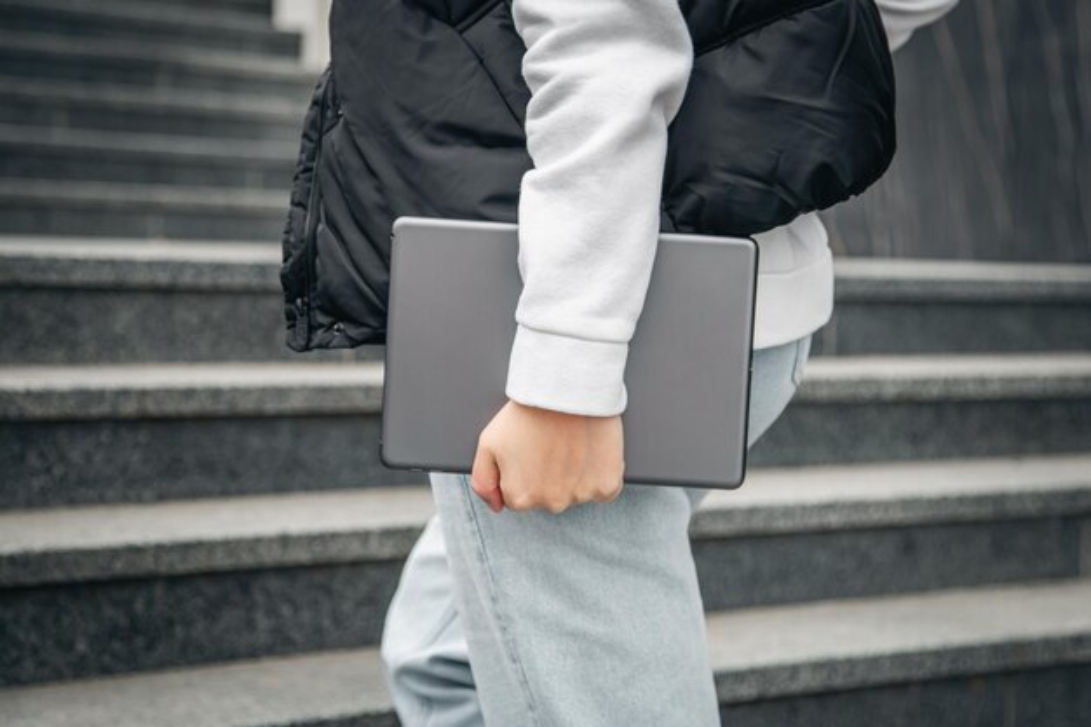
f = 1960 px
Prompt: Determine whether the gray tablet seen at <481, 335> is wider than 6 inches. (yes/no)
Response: yes

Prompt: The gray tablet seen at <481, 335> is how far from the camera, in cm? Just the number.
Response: 132.5

